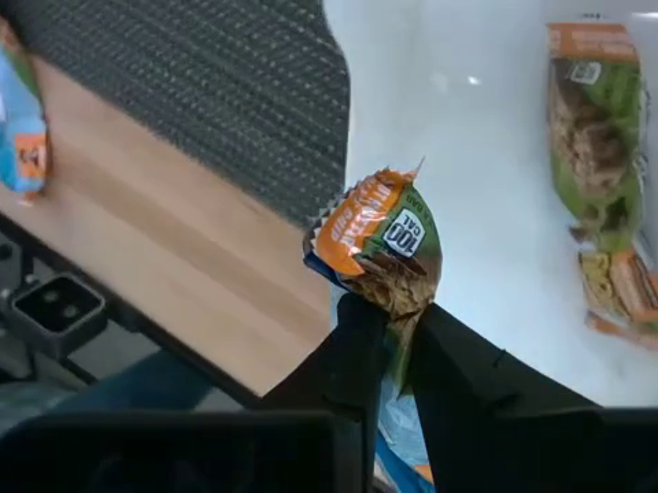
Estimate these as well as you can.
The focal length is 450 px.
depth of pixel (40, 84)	11.4 inches.
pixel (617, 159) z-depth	6.5 inches.
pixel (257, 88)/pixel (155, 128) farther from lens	Pixel (155, 128).
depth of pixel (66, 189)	12.6 inches.
